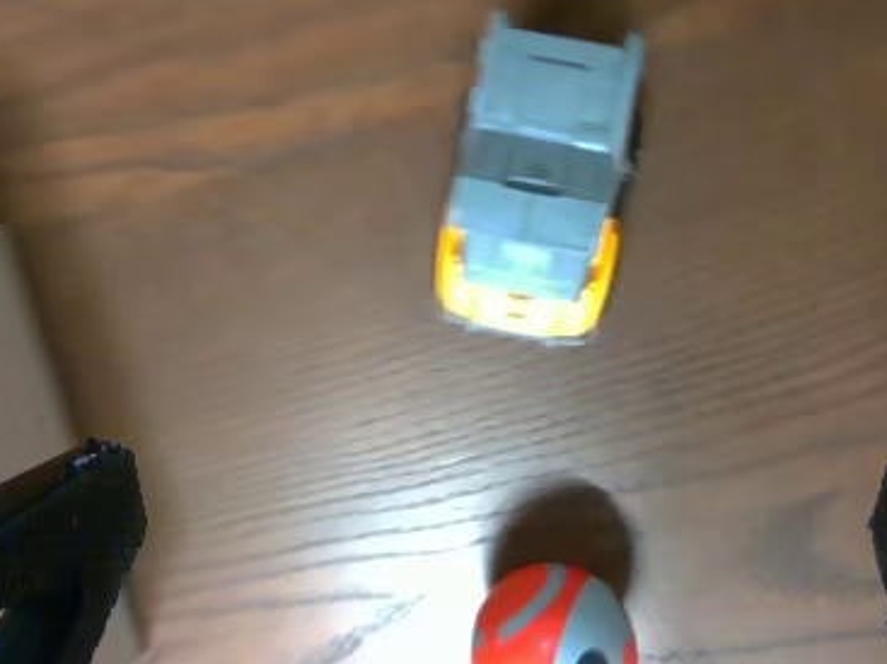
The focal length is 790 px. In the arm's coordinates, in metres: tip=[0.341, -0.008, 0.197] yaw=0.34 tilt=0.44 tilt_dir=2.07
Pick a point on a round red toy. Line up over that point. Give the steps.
Round red toy: at (552, 621)
Where the gripper would land: (539, 336)
Error right in the picture ~ 0.005 m
Error up in the picture ~ -0.094 m
Picture right, in the arm's axes = (cos(yaw), sin(yaw)) = (cos(0.34), sin(0.34)) = (0.943, 0.333)
Picture up, in the arm's axes = (-sin(yaw), cos(yaw)) = (-0.333, 0.943)
Move = error right * picture right + error up * picture up = 0.005 * (0.943, 0.333) + (-0.094) * (-0.333, 0.943) = (0.036, -0.087) m
New position = tip + move = (0.341, -0.008) + (0.036, -0.087) = (0.377, -0.095) m
Length of the move = sqrt(0.036**2 + (-0.087)**2) = 0.094 m
Lined up before moving (within 0.02 m)? 0.094 >= 0.02, so no
